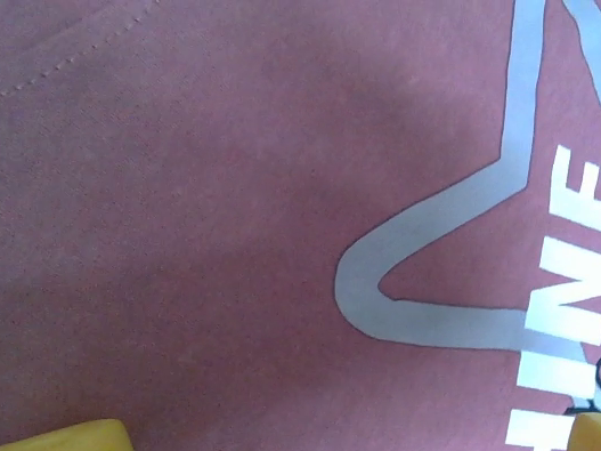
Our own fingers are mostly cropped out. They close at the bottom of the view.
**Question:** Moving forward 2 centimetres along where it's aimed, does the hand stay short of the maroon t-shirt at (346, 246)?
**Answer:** yes

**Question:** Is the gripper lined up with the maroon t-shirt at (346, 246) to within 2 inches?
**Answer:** yes

